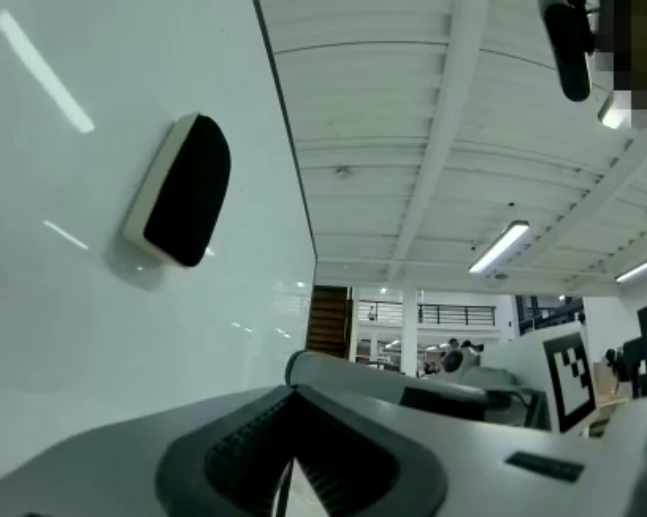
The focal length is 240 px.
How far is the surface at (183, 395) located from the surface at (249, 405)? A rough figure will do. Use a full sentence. The real-world distance between the surface at (183, 395) and the surface at (249, 405) is approximately 172 millimetres.
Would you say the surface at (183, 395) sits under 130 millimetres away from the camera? no
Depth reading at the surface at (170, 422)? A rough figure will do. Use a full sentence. The surface at (170, 422) sits 56 millimetres from the camera.
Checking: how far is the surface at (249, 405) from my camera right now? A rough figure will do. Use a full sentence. The surface at (249, 405) sits 77 millimetres from the camera.
